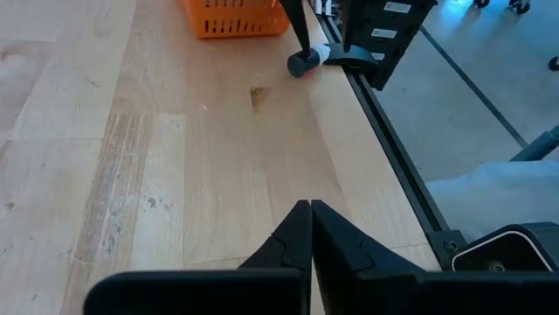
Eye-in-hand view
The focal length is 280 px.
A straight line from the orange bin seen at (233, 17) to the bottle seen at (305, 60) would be 7.4cm long.
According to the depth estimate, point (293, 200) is 16.7cm from the camera.
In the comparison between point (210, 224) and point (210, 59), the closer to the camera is point (210, 224).
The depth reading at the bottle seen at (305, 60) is 23.5cm.
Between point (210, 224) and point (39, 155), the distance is 10.3cm.
